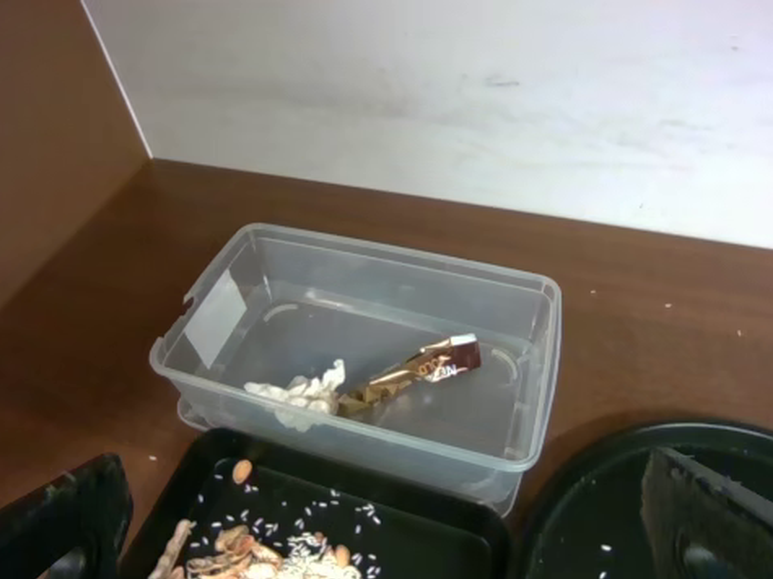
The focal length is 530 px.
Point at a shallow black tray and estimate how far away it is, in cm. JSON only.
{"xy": [414, 491], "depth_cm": 42.3}
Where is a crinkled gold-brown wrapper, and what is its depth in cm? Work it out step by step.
Location: (414, 374)
Endpoints: (335, 403), (478, 345)
Apparent size = √((478 - 335)² + (403 - 345)²) = 154 px
Physical size ≈ 14.5 cm
Distance = focal length × physical size / apparent size = 530 × 14.5 / 154 = 49.9 cm
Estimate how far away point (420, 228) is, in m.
0.674
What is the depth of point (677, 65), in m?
0.512
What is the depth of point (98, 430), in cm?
50.4
